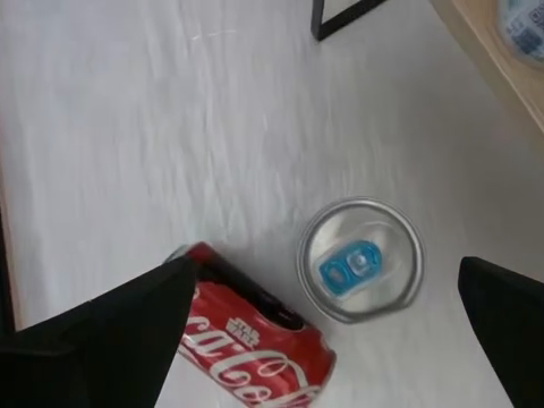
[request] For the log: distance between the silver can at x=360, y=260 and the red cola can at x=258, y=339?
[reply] I get 97 mm.
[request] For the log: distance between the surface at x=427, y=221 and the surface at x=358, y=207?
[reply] I get 156 mm.
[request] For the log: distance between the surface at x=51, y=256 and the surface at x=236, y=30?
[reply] I get 229 mm.
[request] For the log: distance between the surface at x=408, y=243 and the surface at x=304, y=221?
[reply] I get 140 mm.
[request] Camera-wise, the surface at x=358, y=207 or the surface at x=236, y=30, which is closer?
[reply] The surface at x=358, y=207 is the nearer one.
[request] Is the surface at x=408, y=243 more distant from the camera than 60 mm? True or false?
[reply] True.
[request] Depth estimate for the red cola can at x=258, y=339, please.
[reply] Somewhere near 211 mm.
